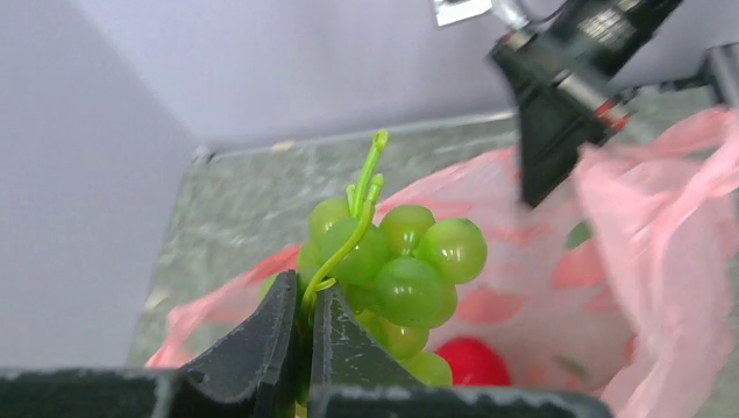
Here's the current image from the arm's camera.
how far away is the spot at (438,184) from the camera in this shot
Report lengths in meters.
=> 0.392 meters
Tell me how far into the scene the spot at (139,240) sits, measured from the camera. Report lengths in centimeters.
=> 66.6 centimeters
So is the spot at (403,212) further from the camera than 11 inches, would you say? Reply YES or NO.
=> NO
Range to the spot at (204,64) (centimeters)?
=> 66.9 centimeters
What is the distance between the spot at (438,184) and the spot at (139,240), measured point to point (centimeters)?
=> 46.3 centimeters
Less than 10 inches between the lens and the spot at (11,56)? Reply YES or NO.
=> NO
